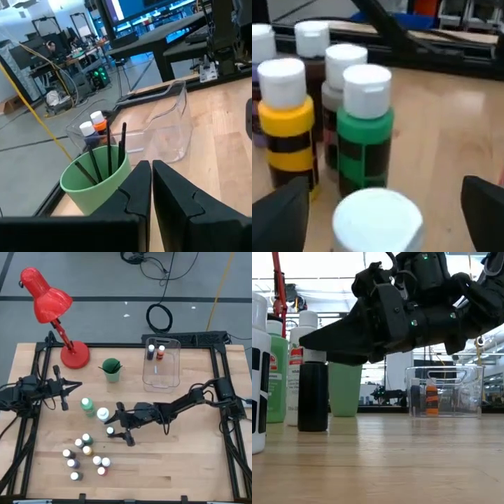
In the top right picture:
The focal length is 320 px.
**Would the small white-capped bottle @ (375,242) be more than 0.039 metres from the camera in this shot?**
Yes.

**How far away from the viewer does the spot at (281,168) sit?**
20.1 centimetres.

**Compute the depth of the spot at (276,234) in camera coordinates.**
7.3 centimetres.

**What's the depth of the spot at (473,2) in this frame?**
188.9 centimetres.

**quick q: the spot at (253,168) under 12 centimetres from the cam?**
No.

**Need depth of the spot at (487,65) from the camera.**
40.7 centimetres.

